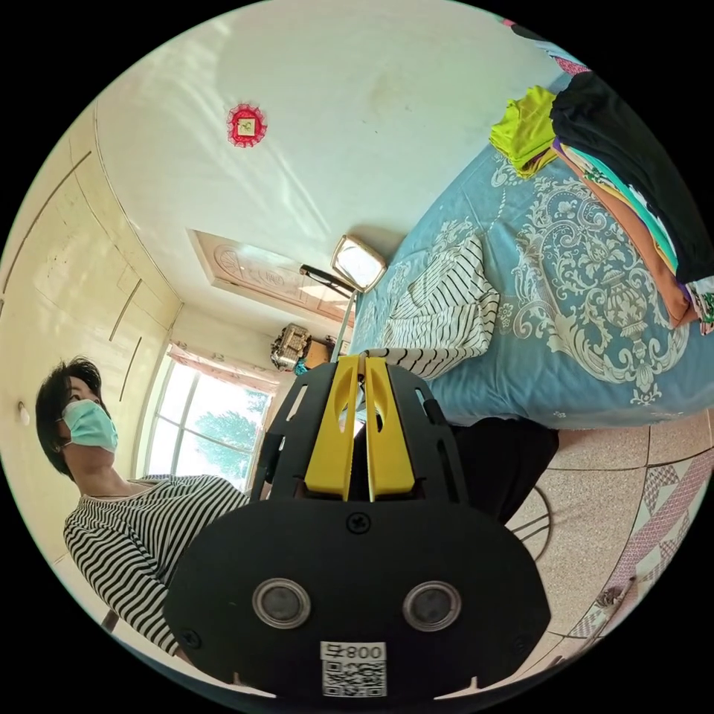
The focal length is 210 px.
i need the depth for the spot at pixel (x=236, y=230)
[meters]
Answer: 1.75 m or so.
depth of the spot at pixel (x=346, y=284)
[meters]
Answer: Around 2.30 m.
Between the spot at pixel (x=227, y=409) and the spot at pixel (x=240, y=272), what's closest to the camera?
Answer: The spot at pixel (x=240, y=272) is closer.
the spot at pixel (x=482, y=396) vs the spot at pixel (x=198, y=265), which is further away
Answer: the spot at pixel (x=198, y=265)
